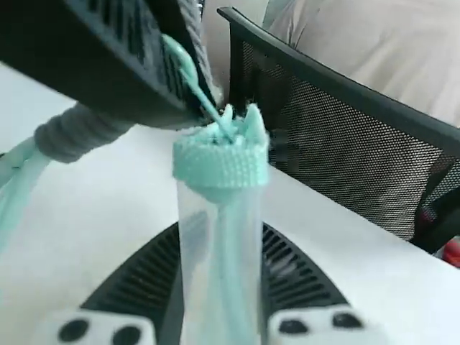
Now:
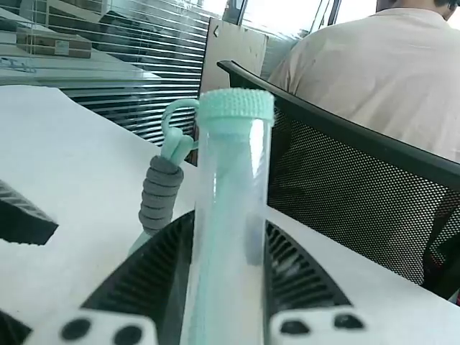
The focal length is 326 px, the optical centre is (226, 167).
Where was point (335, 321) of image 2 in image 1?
on the gripper
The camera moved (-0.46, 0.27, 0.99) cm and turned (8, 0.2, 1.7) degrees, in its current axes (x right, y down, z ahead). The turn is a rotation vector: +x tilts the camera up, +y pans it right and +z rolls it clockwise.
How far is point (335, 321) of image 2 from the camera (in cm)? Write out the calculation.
In image 1: it moves with the camera, so can't triangulate
Estimated depth ≈ 8.4 cm
